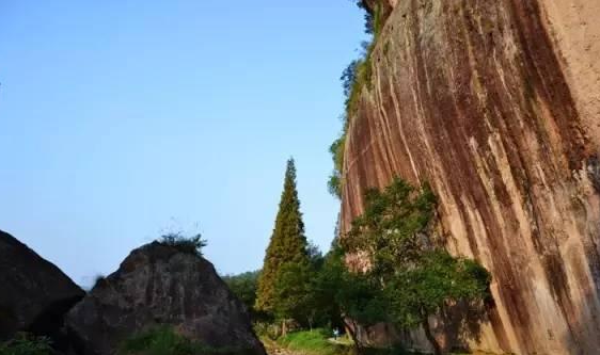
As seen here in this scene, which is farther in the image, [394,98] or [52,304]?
[394,98]

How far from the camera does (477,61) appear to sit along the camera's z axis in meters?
14.0

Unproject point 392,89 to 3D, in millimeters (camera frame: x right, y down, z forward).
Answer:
(3404, -3261, 19139)

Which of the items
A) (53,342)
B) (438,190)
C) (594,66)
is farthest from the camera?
(438,190)

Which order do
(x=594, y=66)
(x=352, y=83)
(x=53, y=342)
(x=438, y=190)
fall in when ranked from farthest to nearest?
(x=352, y=83)
(x=438, y=190)
(x=53, y=342)
(x=594, y=66)

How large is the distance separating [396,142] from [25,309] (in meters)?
13.3

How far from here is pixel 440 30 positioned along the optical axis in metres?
15.4

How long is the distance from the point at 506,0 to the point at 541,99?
2623 millimetres

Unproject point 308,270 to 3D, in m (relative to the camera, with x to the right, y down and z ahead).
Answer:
(0.54, 6.21, 34.77)

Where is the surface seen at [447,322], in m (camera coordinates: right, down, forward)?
(5.37, 5.28, 18.73)

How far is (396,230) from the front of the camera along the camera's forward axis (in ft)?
60.0

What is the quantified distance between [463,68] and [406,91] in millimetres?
3529

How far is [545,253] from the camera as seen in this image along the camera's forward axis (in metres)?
12.8

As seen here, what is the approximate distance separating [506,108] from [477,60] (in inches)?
65.2

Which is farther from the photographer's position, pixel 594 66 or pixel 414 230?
pixel 414 230

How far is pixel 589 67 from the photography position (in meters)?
10.6

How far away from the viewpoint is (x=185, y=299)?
48.2ft

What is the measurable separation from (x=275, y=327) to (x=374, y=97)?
90.9 feet

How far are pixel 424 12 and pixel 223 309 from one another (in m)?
11.0

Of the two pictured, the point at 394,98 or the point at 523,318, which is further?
the point at 394,98

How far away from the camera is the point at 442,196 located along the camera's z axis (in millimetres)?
17440

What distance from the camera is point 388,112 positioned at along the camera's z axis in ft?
65.1

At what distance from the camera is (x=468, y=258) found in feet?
53.8
